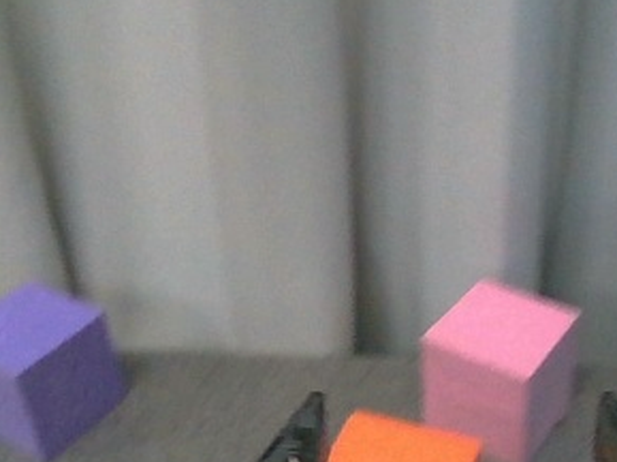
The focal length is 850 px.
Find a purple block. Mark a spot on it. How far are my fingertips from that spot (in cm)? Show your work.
Where the fingertips would meet: pixel (441, 415), depth ≈ 10.0 cm
Purple block: pixel (35, 362), depth ≈ 42.8 cm
Ahead = object depth - fingertip depth = 42.8 - 10.0 = 32.8 cm
Right of the fingertips ≈ -18.0 cm
Down from the fingertips ≈ 4.7 cm
Total distance = sqrt(ahead^2 + right^2 + down^2) = sqrt(32.8^2 + (-18.0)^2 + 4.7^2) = 37.7 cm
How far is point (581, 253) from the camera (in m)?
0.52
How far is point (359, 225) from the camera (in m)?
0.51
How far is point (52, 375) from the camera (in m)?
0.44
